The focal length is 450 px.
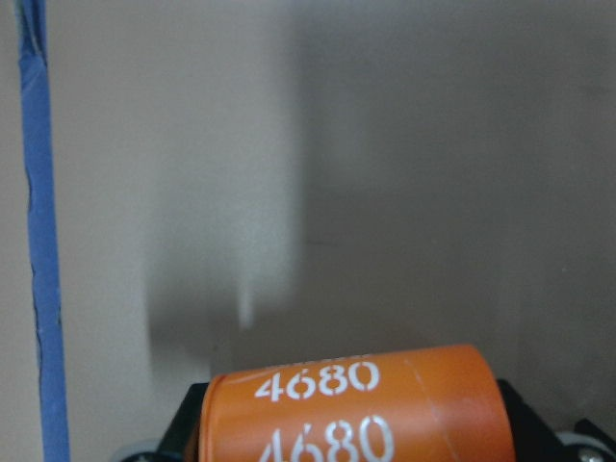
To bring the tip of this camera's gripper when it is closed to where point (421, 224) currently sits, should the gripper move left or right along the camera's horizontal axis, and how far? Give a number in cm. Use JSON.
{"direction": "right", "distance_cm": 2.5}

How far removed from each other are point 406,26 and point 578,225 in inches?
3.48

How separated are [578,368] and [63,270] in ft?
0.606

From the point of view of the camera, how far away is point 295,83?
5.86 inches

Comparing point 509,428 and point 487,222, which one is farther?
point 487,222

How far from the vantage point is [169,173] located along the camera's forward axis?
153 mm

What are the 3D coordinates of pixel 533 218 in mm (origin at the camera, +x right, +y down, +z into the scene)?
(76, -5, 151)

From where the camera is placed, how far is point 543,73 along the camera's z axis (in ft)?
0.480

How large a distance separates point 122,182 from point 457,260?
0.118m

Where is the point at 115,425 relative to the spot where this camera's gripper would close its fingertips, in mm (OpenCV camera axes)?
(-84, 13, 3)

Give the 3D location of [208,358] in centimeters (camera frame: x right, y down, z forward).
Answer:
(-3.7, 4.5, 16.0)

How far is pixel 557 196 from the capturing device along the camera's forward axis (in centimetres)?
15.0

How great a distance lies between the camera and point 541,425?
0.114 metres

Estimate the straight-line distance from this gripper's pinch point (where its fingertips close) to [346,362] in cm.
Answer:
4.1

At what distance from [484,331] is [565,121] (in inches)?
2.98

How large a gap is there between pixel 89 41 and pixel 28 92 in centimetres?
2.8

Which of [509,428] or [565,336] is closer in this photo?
[509,428]

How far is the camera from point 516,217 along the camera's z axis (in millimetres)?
151

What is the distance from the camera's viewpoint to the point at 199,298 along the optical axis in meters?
0.157

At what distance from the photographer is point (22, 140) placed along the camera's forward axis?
15.4 cm

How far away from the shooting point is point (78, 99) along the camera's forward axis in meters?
0.152

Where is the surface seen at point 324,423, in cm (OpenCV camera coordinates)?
(0.4, 4.8, 11.2)

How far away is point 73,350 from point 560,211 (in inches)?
6.98

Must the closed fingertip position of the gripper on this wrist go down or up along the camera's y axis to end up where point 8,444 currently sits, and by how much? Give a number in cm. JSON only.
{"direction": "down", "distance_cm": 2.2}
